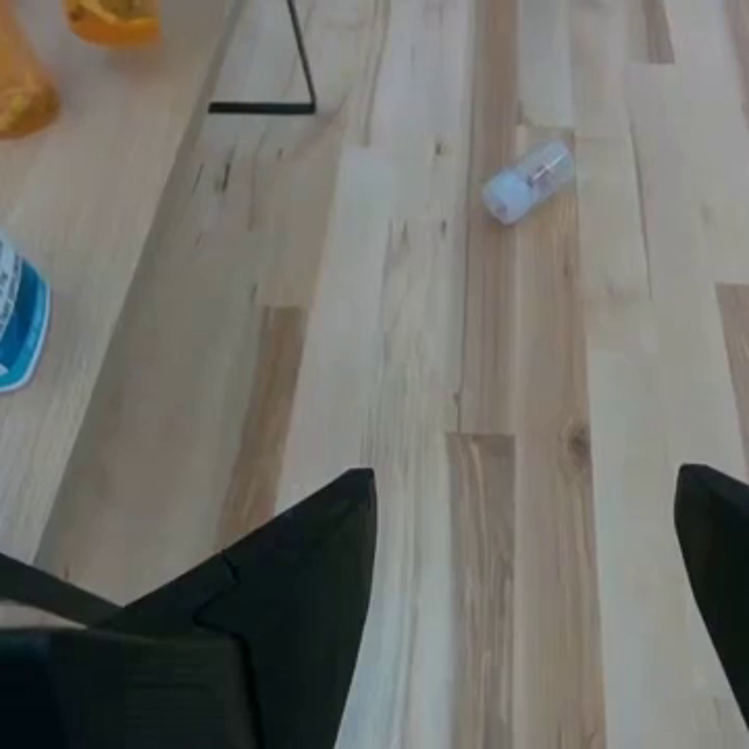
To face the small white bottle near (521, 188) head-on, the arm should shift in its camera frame up.
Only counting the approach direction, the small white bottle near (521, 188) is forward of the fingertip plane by 0.379 m.
